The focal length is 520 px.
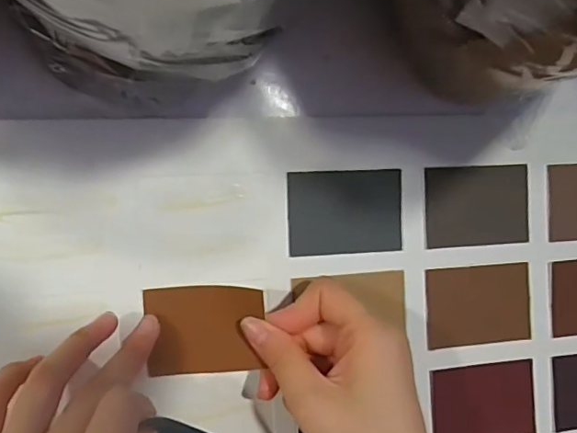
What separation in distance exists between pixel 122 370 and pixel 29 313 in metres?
0.06

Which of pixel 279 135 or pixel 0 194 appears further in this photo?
pixel 279 135

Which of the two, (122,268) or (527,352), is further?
(527,352)

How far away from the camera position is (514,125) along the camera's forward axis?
320 millimetres

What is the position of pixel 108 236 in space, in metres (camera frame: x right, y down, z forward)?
(-0.094, 0.011, 0.265)

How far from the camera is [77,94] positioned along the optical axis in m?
0.27

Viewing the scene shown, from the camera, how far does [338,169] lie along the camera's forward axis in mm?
297

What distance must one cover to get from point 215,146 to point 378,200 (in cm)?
9.9

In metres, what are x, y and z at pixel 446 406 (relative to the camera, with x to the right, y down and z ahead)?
(0.094, 0.114, 0.314)

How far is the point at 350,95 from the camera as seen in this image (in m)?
0.30

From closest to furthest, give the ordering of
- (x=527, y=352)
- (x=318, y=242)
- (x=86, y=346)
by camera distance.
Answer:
1. (x=86, y=346)
2. (x=318, y=242)
3. (x=527, y=352)

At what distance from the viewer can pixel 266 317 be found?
27.1cm

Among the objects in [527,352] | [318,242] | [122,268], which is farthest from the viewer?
[527,352]

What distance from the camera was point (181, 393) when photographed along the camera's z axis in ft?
0.91

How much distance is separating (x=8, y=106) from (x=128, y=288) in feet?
0.37

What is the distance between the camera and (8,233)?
0.25 m

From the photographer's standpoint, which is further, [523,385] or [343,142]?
[523,385]

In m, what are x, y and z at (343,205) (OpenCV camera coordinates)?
(0.031, -0.006, 0.300)

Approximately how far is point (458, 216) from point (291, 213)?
0.10 m

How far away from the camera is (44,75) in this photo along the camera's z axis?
10.16 inches

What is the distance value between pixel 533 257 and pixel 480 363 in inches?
2.87

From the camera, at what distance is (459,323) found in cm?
31.7

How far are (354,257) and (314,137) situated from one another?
0.07 m
